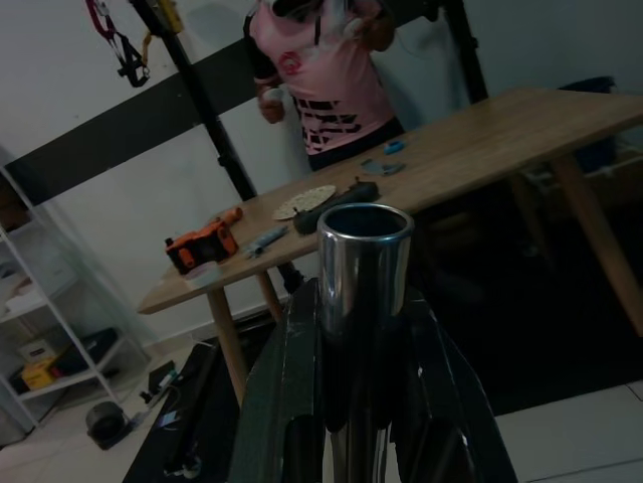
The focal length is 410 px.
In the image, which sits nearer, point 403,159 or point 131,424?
point 403,159

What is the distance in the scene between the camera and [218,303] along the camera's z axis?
97.9cm

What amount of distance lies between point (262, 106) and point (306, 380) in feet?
4.236

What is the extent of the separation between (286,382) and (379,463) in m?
0.048

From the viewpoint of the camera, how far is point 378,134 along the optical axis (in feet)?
4.216

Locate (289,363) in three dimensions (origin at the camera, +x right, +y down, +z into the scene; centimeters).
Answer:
(-0.6, 2.1, 7.0)

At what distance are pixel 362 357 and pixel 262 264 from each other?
2.494 feet

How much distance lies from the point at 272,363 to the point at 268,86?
53.94 inches

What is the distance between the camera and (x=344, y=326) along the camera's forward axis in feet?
0.244

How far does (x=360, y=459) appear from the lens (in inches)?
3.57

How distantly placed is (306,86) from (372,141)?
0.859 ft

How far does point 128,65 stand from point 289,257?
792 mm

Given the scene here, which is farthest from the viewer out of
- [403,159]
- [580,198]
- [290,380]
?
[403,159]

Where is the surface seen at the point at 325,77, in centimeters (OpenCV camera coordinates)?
(0.3, -48.2, 120.1)

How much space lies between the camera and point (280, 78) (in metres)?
1.317

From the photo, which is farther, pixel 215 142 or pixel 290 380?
pixel 215 142

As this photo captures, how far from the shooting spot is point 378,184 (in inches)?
36.97

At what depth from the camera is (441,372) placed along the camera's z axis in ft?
0.236

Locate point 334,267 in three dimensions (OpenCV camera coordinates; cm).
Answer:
(0.2, 0.5, 7.1)

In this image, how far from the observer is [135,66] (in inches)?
47.09

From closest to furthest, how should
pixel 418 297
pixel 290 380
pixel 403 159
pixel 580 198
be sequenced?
pixel 290 380 < pixel 418 297 < pixel 580 198 < pixel 403 159

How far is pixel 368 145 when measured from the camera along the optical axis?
129.2 cm

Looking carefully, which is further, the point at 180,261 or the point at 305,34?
the point at 305,34
